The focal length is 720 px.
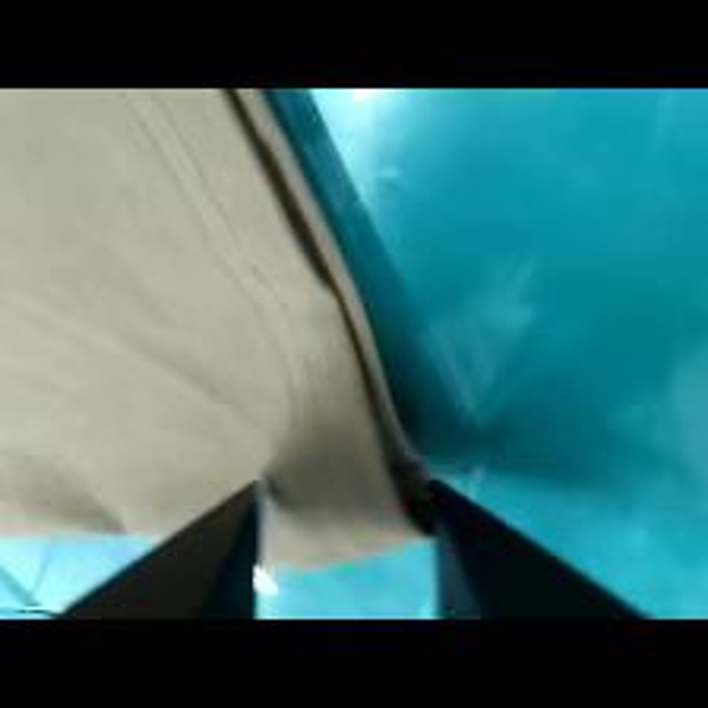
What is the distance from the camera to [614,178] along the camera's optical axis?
11.8 cm

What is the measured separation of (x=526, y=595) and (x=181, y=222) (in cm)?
9.4

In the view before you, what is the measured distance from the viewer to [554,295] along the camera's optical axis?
134 mm

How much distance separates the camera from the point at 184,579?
116 mm

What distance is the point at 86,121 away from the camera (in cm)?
13.7

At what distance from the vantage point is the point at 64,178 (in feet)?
0.486

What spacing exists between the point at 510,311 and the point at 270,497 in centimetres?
8.1

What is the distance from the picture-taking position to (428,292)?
142 mm

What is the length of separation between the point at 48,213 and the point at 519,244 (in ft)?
0.318

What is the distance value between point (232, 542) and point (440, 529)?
0.152ft

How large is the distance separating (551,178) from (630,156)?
1.2 cm

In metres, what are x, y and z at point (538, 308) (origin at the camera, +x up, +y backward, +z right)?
(0.016, -0.137, 0.044)

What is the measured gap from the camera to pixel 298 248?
14.3cm

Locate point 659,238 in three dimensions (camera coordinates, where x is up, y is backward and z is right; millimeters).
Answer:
(26, -122, 59)

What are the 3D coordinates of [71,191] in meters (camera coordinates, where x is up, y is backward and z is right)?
(0.042, -0.150, -0.049)

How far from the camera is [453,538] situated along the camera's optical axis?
0.142 metres

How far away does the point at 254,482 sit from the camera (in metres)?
0.187

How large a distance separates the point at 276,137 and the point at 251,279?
3.1 centimetres
